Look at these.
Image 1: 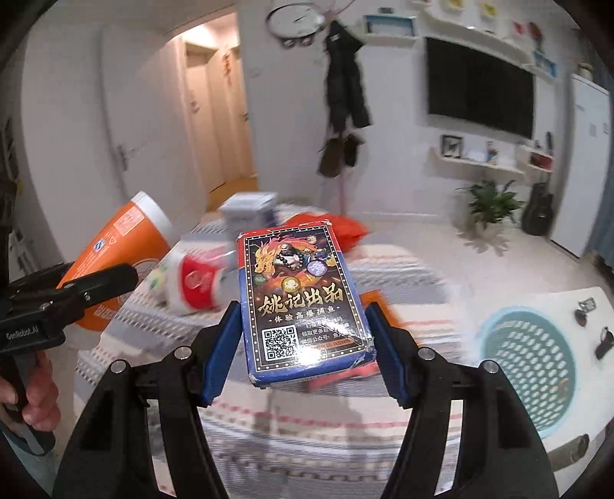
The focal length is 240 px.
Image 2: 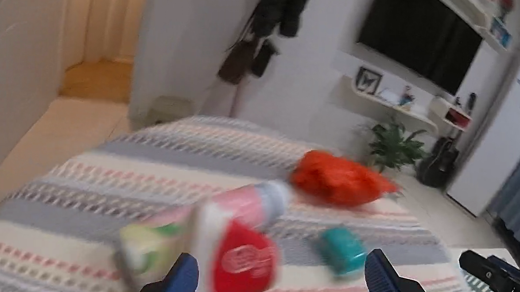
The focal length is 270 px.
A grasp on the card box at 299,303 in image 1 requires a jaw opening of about 55 mm.
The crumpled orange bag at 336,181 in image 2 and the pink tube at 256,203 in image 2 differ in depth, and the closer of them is the pink tube.
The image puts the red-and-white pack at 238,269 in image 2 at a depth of 185 mm.
